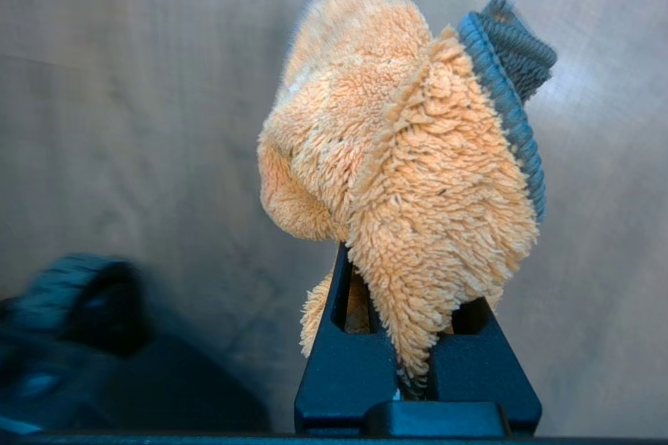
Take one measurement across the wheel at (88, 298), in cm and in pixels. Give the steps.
Physical size ≈ 13.4 cm
Edges: (31, 283), (144, 314)
Size in the image = √((144 - 31)² + (314 - 283)²) = 117 px
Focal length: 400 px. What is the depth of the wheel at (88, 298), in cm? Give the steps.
Depth = focal length · physical size / size in the image = 400 · 13.4 / 117 = 45.8 cm
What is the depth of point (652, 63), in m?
0.36
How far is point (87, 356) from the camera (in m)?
0.36
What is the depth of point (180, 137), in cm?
44.4
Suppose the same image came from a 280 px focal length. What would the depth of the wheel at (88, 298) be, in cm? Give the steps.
Depth = focal length · physical size / size in the image = 280 · 13.4 / 117 = 32.1 cm
